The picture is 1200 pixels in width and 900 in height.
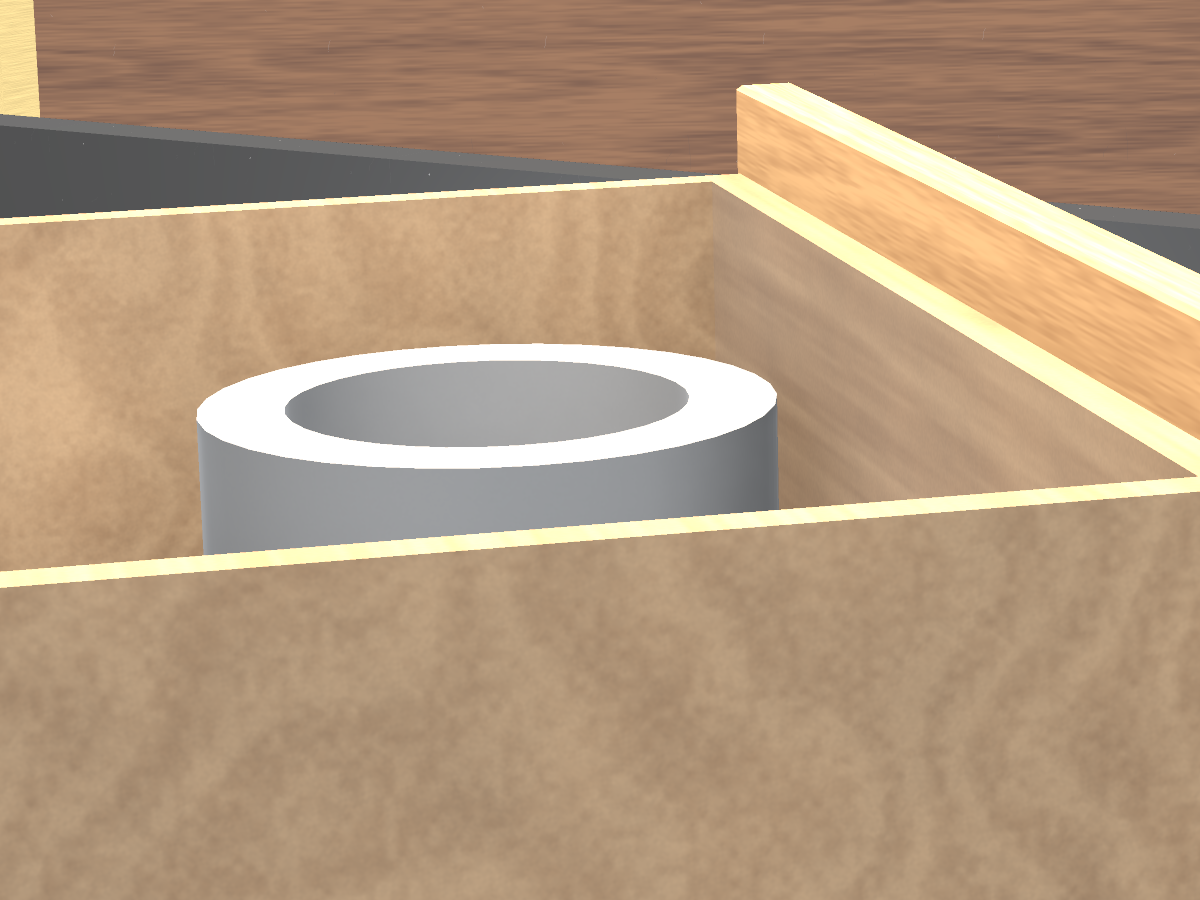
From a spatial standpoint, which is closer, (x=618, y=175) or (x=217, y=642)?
(x=217, y=642)

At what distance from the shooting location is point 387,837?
491 millimetres

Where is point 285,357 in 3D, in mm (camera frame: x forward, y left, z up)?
(761, 63, 19)

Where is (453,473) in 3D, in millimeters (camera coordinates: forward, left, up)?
(659, 25, -4)

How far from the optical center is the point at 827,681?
500 millimetres

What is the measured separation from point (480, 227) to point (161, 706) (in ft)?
0.969

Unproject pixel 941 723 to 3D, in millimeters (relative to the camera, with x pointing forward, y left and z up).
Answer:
(505, -45, -36)

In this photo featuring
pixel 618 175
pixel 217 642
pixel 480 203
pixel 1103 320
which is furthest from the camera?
pixel 618 175

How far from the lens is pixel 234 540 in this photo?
2.253 feet

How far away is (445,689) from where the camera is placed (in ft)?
1.603

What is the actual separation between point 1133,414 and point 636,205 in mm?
234

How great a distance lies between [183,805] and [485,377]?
0.895ft

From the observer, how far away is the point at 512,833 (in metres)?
0.495

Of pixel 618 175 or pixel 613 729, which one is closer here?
pixel 613 729

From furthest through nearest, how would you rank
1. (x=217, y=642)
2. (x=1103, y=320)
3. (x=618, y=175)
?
(x=618, y=175), (x=1103, y=320), (x=217, y=642)

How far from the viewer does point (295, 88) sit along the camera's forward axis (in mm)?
3900

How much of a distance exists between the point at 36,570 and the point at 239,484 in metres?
0.201

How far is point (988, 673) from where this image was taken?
504mm

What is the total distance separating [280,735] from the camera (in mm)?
485

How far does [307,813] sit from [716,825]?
5.5 cm

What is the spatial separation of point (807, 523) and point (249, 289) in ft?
0.928

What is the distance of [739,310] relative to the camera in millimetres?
758

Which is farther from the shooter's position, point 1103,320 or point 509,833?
point 1103,320
